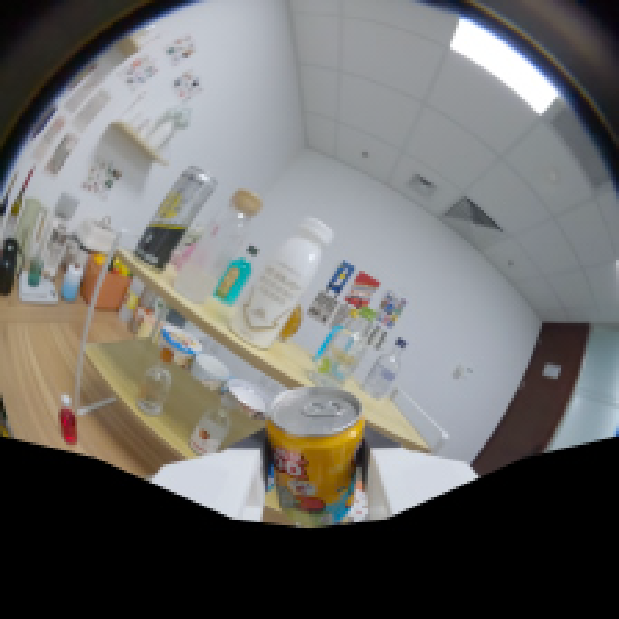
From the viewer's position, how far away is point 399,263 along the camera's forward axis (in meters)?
2.043

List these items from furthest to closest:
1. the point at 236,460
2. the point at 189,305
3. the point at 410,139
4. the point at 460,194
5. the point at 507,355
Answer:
the point at 507,355 > the point at 460,194 > the point at 410,139 > the point at 189,305 > the point at 236,460

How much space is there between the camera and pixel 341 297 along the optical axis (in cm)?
205.5

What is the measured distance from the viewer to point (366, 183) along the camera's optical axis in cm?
207.7

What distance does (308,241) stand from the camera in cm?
24.6

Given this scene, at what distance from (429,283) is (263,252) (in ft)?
5.043

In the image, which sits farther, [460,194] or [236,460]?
[460,194]

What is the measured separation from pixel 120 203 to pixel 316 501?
1.267 m

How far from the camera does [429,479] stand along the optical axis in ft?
0.200

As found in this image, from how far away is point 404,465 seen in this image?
7.5 centimetres

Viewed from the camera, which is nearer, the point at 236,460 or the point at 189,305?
the point at 236,460

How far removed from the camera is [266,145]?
1.550 metres

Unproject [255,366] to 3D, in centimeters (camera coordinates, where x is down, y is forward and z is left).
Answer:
(5.2, 22.2, 5.1)

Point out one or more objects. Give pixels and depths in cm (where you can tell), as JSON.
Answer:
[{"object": "blue label", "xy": [236, 277], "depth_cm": 35.3}, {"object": "large pale bottle", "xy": [286, 283], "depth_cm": 23.8}, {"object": "clear glass", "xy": [156, 388]}, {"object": "yellow label", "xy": [172, 211], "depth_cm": 24.6}, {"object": "ceiling light", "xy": [504, 62]}, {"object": "dark door", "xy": [537, 393]}]

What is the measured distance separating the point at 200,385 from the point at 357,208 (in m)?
2.094

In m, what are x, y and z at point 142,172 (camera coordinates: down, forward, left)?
(-0.656, 0.778, 0.791)

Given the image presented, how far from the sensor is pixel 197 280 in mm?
250

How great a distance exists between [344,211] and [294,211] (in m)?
0.457
